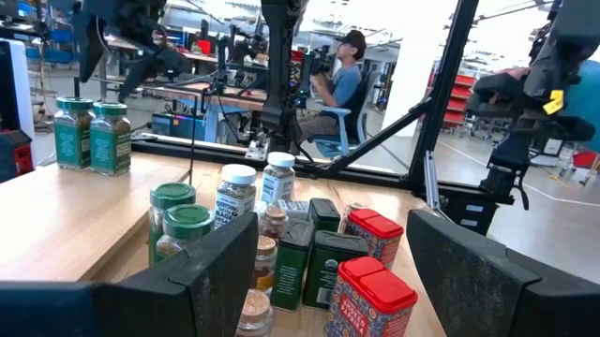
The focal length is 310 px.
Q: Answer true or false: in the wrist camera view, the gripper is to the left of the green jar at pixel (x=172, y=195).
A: false
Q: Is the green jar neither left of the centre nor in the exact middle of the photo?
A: no
